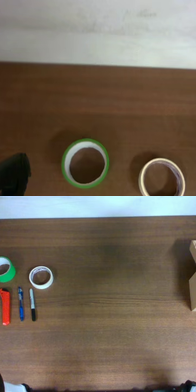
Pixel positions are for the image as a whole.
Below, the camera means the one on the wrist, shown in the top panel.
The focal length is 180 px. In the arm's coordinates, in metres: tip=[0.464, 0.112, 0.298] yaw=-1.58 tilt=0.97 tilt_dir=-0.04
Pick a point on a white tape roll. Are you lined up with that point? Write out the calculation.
White tape roll: at (162, 178)
Spot straight below the gripper: (108, 188)
Gap right in the picture ≈ 0.114 m
Gap up in the picture ≈ 0.020 m
Picture right, in the arm's axes = (cos(yaw), sin(yaw)) = (cos(-1.58), sin(-1.58)) = (-0.009, -1.000)
Picture up, in the arm's axes = (-sin(yaw), cos(yaw)) = (1.000, -0.009)
Move = gap right × picture right + gap up × picture up = 0.114 × (-0.009, -1.000) + 0.020 × (1.000, -0.009) = (0.019, -0.114) m
Goal = tip + move = (0.464, 0.112) + (0.019, -0.114) = (0.483, -0.002) m
Distance to move = √(0.019² + (-0.114)²) = 0.116 m
Lined up (within 0.02 m)? 0.116 ≥ 0.02, so no
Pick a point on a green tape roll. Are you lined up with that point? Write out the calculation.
Green tape roll: at (85, 163)
Spot straight below the gripper: (108, 188)
Gap right in the picture ≈ -0.050 m
Gap up in the picture ≈ 0.049 m
Picture right, in the arm's axes = (cos(yaw), sin(yaw)) = (cos(-1.58), sin(-1.58)) = (-0.009, -1.000)
Picture up, in the arm's axes = (-sin(yaw), cos(yaw)) = (1.000, -0.009)
Move = gap right × picture right + gap up × picture up = -0.050 × (-0.009, -1.000) + 0.049 × (1.000, -0.009) = (0.049, 0.050) m
Goal = tip + move = (0.464, 0.112) + (0.049, 0.050) = (0.513, 0.162) m
Distance to move = √(0.049² + 0.050²) = 0.070 m
Lined up (within 0.02 m)? 0.070 ≥ 0.02, so no
